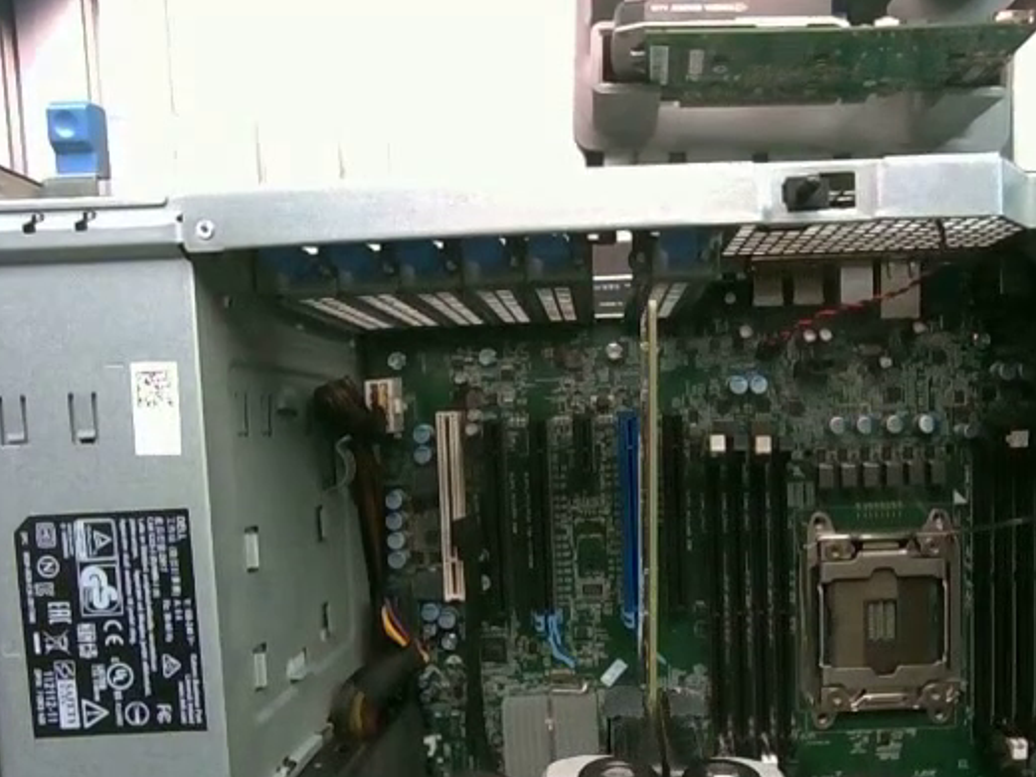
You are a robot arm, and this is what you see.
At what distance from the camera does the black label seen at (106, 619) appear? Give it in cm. about 22.2 cm
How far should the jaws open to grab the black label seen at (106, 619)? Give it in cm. about 4.9 cm
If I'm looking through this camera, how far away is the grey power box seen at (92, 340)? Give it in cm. about 21.7 cm
